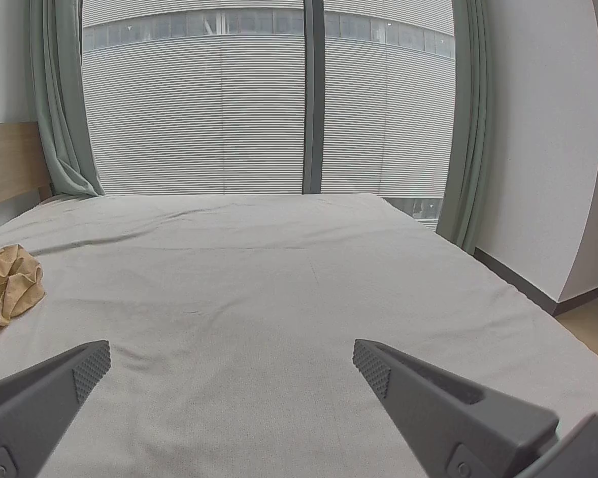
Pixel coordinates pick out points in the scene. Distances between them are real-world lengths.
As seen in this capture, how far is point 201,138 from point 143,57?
1.974ft

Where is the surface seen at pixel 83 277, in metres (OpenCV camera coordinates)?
(-0.548, 0.117, 0.533)

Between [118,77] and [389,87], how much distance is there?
1.60 metres

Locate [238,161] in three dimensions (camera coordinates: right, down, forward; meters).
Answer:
(-0.344, -0.452, 1.465)

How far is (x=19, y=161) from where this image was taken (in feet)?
2.70

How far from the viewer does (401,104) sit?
58.05 inches

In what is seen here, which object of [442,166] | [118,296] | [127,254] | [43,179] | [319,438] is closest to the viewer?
[319,438]

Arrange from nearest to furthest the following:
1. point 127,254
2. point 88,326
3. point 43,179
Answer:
point 88,326
point 127,254
point 43,179

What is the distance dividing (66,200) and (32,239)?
0.57m

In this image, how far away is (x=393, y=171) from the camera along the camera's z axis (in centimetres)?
161.7

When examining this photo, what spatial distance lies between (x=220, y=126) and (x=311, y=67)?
0.61 m

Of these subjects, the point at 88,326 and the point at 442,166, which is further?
the point at 442,166

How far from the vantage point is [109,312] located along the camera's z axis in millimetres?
448

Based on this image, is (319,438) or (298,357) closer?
(319,438)

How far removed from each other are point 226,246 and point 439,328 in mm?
606

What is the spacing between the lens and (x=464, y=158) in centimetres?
151.3

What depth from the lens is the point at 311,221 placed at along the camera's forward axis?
1062mm

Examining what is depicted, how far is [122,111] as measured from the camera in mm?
1160

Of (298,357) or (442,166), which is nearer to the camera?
(298,357)

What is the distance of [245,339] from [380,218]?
34.04 inches

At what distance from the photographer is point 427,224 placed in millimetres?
1819

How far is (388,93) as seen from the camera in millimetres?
1434

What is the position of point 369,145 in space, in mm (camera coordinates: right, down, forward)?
(434, -538, 1524)
